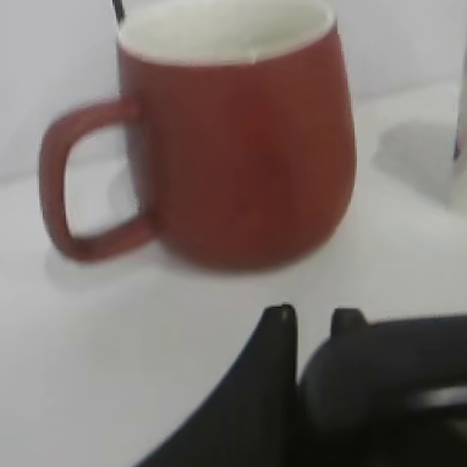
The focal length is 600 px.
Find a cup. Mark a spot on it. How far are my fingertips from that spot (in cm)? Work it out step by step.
Where the fingertips would meet: pixel (313, 365), depth: about 12.0 cm
Cup: pixel (234, 109), depth: about 18.9 cm
Ahead = object depth - fingertip depth = 18.9 - 12.0 = 6.9 cm
Right of the fingertips: about -2.3 cm
Down from the fingertips: about -6.0 cm
Distance = sqrt(ahead^2 + right^2 + down^2) = sqrt(6.9^2 + (-2.3)^2 + (-6.0)^2) = 9.4 cm
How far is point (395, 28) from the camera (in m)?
0.344
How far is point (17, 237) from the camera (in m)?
0.255
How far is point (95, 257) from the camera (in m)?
0.213
